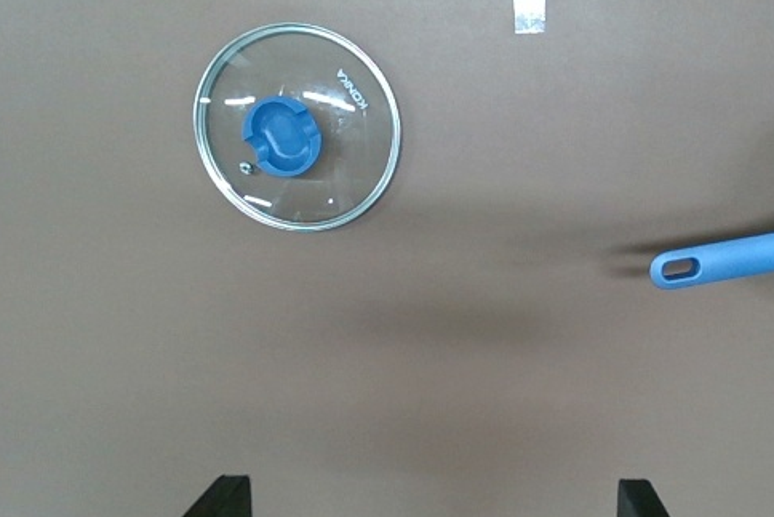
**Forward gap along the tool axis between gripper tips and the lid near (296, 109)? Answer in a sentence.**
The forward distance from the fingertips along the approach axis to the lid near (296, 109) is 0.315 m.

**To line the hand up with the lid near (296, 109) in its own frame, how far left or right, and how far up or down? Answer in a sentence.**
The in-plane displacement from the gripper axis to the lid near (296, 109) amounts to 0.126 m left and 0.146 m up.

